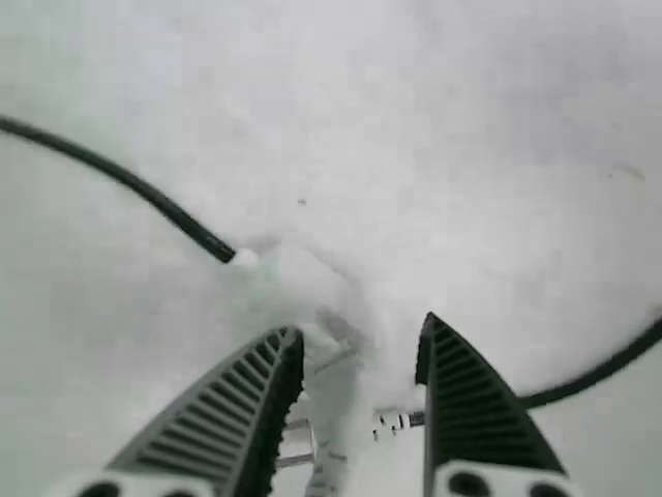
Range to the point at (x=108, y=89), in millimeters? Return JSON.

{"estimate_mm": 104}

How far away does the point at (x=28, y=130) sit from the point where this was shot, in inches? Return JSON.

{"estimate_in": 4.3}

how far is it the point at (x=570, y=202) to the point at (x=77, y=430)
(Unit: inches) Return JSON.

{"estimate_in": 7.3}

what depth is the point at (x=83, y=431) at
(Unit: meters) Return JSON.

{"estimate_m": 0.177}

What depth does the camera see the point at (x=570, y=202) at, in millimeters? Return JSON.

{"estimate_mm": 129}

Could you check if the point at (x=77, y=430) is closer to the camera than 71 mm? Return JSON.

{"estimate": false}

